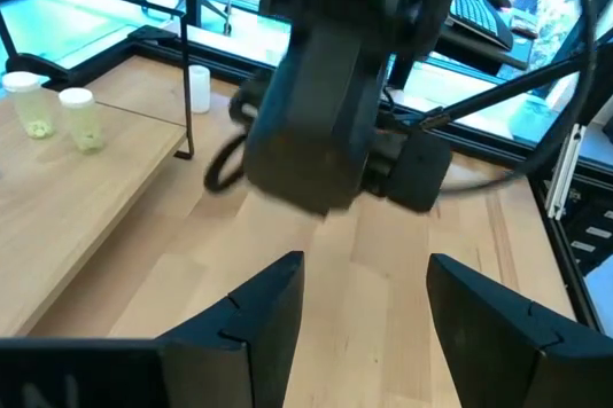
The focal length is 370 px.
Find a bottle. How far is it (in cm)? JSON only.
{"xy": [21, 81], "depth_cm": 34.1}
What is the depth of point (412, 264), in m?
0.441
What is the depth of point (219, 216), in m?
0.424
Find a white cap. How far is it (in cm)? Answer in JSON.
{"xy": [76, 97], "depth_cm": 34.2}
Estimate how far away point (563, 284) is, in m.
0.480
